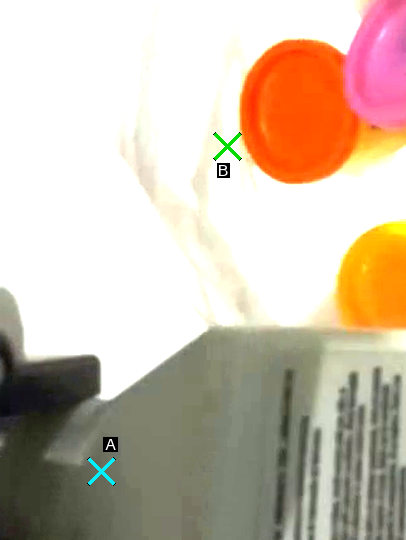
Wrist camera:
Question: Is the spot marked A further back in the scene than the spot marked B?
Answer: no

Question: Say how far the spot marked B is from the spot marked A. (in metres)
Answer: 0.270 m

